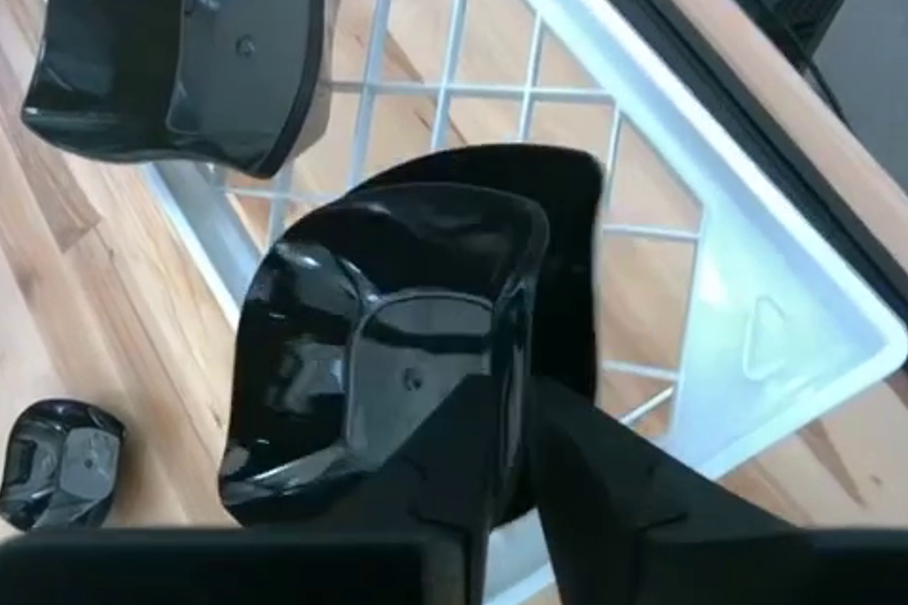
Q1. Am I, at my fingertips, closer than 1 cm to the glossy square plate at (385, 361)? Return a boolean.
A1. False

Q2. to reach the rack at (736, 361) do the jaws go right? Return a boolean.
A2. True

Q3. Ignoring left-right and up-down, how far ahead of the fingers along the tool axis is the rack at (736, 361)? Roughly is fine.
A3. The remaining forward travel before the fingers are even with the rack at (736, 361) is 0.04 m.

